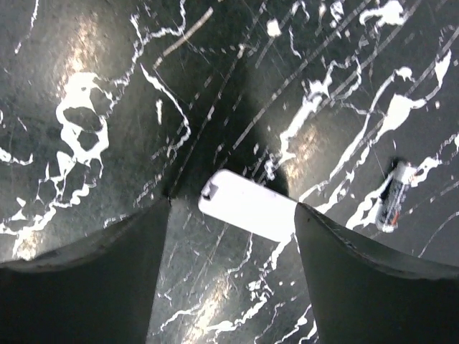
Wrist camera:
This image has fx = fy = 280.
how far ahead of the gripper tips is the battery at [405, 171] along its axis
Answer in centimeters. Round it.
Something like 2 cm.
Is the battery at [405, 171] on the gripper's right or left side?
I'd say right.
